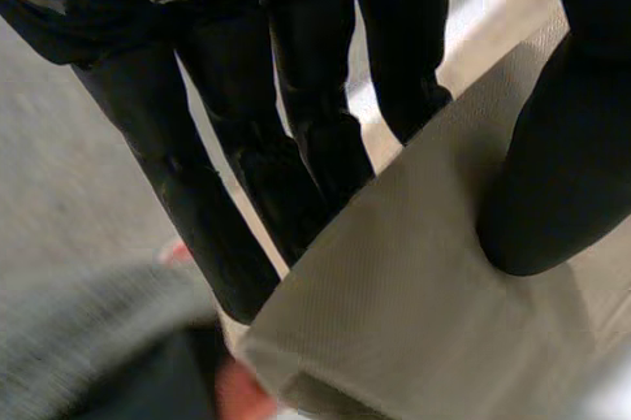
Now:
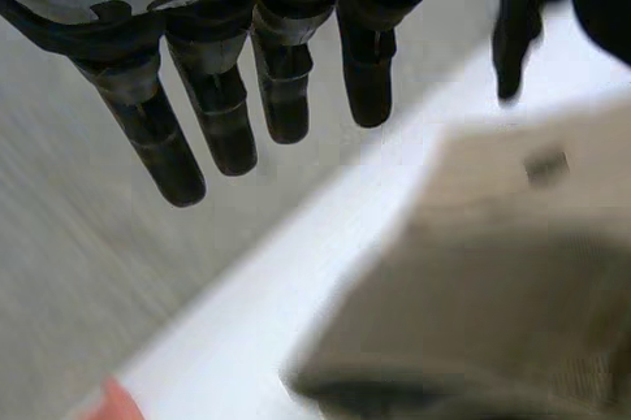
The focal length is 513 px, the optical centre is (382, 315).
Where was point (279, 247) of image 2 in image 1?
[367, 96]
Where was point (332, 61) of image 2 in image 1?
out of view
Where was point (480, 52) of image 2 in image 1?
out of view
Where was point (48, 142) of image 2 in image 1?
out of view
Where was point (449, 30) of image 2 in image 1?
out of view
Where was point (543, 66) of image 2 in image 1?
out of view
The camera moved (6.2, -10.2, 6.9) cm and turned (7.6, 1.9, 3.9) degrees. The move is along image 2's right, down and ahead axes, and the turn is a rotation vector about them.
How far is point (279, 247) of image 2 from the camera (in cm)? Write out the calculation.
Match in image 1: (367, 96)
Lens distortion: small
Without the rotation = (367, 96) rotated by (-7.6, -1.9, -3.9) degrees = (339, 174)
Parallax in y = 174 - 247 = -73 px
Pixels from centre = 174 - 315 = -141 px
Depth = (focal length * move down - pixels from centre * move ahead) / parallax = (513 * (-10.2) - (-141) * 6.9) / (-73) = (-5232.6 - (-972.9)) / (-73) = -4259.7 / (-73) = 58.4 cm
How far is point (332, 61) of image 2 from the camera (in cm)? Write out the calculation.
Match in image 1: out of view, so can't triangulate
Depth ~ 67.0 cm
